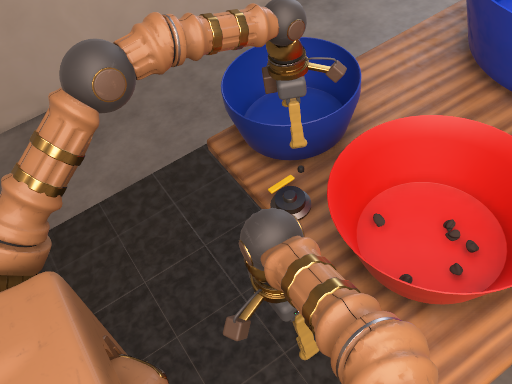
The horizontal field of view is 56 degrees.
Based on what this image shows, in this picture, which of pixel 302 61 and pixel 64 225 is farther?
pixel 64 225

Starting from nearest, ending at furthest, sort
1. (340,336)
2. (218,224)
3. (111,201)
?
(340,336), (218,224), (111,201)

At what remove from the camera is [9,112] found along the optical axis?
2773 millimetres

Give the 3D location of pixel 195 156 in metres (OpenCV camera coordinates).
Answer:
(-0.312, -0.183, 2.482)

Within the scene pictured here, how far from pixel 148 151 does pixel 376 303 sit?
7.489 feet

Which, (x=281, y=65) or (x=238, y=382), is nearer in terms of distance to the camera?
(x=281, y=65)

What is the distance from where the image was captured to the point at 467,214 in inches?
42.78

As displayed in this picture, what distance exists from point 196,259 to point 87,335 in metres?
1.560

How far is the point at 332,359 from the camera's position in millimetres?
376

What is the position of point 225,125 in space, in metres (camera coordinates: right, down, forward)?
(-0.166, -0.362, 2.618)

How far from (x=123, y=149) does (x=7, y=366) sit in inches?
86.35

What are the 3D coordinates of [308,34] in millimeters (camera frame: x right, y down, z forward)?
(333, -1000, 3056)

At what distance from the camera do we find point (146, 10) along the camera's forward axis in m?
2.860

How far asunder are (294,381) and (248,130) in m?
0.990

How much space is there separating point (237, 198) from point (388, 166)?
1.216 metres

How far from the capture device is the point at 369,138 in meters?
1.073

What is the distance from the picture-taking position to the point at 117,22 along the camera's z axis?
280.5cm

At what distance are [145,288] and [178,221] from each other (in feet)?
1.160

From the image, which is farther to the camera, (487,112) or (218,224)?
(218,224)

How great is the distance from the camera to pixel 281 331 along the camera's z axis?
1833mm

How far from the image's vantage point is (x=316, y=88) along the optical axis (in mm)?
1422

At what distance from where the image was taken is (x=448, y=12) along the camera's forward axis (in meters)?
1.597

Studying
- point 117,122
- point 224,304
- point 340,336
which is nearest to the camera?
point 340,336
